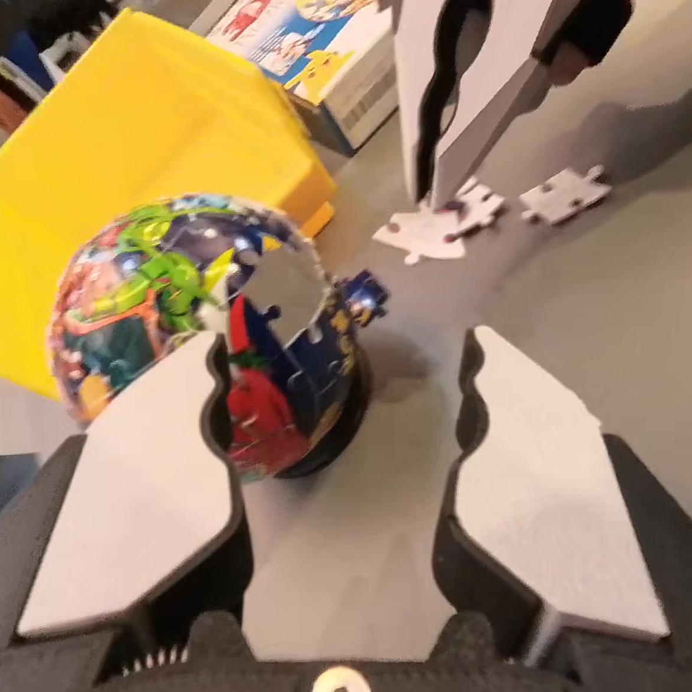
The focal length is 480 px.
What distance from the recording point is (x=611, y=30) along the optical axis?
0.182 meters

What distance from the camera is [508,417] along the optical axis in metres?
0.092

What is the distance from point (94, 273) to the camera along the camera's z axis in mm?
164

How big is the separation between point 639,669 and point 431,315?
205 millimetres

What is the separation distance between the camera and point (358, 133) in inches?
13.24

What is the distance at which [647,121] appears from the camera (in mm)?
240

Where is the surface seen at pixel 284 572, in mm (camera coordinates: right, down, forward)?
(-31, 111, 227)

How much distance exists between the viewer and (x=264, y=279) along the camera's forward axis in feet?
0.550

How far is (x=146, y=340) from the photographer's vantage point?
0.508ft

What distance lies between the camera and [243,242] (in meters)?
0.170

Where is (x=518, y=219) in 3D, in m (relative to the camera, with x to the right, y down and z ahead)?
(0.089, -0.064, 0.252)

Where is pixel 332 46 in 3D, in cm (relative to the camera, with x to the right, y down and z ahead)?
(-0.9, -19.6, 32.6)

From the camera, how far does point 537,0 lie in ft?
0.535
